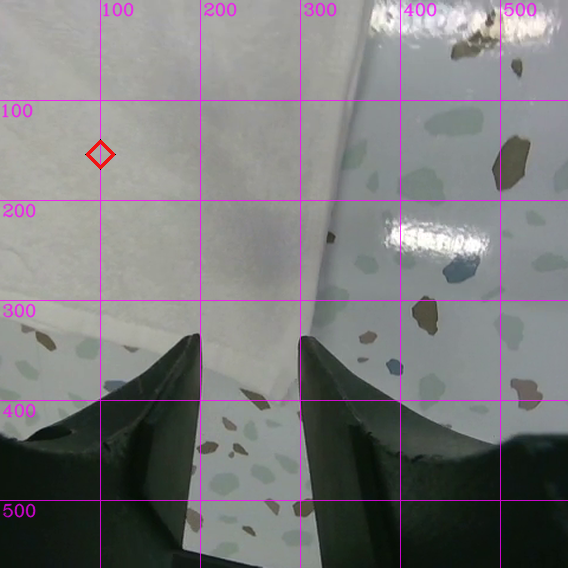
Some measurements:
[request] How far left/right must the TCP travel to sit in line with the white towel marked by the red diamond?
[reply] 67 millimeters to the left.
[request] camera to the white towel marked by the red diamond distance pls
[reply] 207 millimeters.
